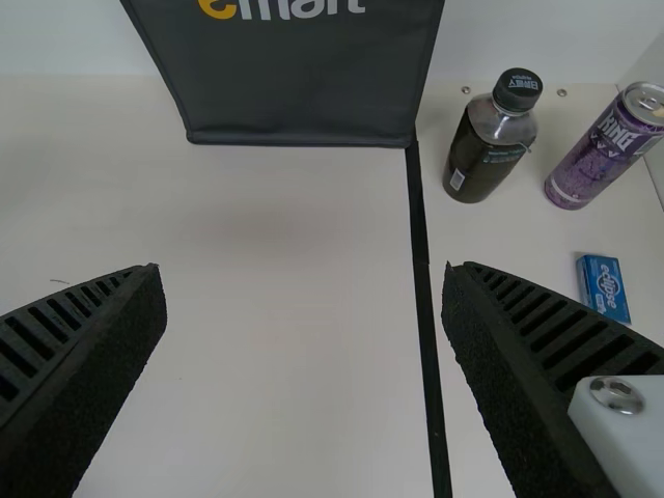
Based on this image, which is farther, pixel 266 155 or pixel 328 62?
pixel 266 155

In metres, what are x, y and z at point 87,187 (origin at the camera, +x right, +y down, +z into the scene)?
(-0.310, -0.077, 0.511)

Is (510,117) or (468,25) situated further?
(468,25)

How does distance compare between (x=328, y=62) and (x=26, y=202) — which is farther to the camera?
(x=26, y=202)

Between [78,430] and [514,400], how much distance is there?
0.079 m

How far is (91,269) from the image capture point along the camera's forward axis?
1.525 feet

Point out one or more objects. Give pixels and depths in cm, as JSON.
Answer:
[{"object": "small blue box", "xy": [604, 286], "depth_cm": 44.4}, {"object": "dark bottle", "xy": [492, 134], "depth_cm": 39.8}, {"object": "purple can", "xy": [608, 144], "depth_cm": 40.6}]

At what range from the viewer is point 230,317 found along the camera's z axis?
0.443m

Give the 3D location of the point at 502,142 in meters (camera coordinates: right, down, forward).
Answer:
(0.167, -0.104, 0.399)

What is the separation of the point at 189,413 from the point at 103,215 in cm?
26.3

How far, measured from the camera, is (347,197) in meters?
0.510

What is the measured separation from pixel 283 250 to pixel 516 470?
0.418 meters

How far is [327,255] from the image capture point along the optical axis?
47.6 cm

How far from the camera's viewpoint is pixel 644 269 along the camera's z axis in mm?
476

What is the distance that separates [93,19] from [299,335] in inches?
18.80

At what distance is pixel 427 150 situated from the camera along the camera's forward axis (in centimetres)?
54.3

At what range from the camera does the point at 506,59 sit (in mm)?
572

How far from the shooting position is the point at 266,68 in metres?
0.434
